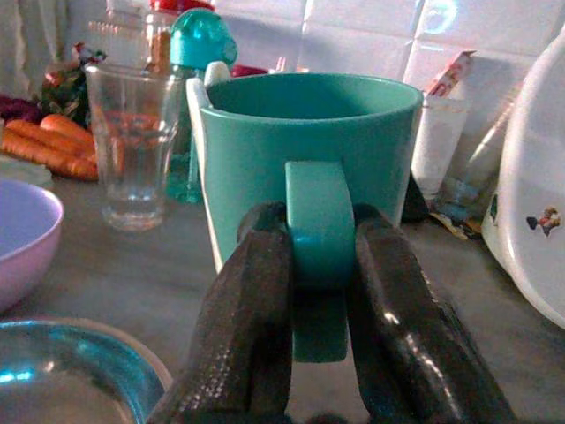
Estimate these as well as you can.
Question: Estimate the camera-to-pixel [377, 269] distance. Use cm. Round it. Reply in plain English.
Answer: Pixel [377, 269] sits about 7 centimetres away.

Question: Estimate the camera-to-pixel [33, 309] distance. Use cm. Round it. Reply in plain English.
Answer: Pixel [33, 309] sits about 23 centimetres away.

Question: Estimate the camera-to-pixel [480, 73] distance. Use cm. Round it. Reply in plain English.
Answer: Pixel [480, 73] sits about 52 centimetres away.

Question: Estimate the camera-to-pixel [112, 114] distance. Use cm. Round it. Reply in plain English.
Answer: Pixel [112, 114] sits about 31 centimetres away.

